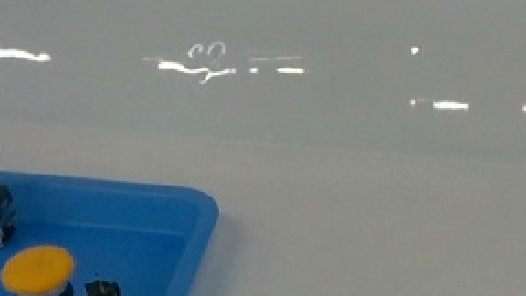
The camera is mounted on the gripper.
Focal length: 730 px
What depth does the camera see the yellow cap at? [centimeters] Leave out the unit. 40.2
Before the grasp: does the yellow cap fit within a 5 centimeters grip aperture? Yes
